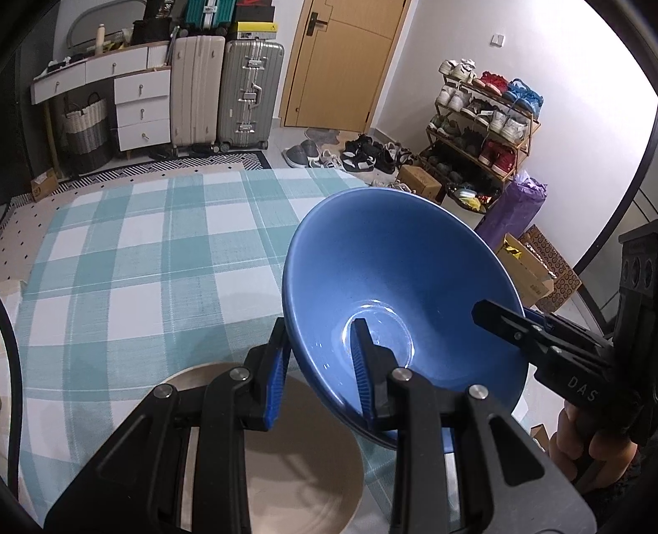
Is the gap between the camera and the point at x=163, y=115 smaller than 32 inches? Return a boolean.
false
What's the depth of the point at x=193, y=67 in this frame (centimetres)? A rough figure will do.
104 centimetres
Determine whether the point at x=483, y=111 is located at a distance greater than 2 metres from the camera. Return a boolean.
false
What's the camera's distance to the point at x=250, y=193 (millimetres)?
528 millimetres
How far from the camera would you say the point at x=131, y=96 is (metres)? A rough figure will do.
0.98 metres
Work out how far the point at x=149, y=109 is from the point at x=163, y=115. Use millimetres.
124 millimetres
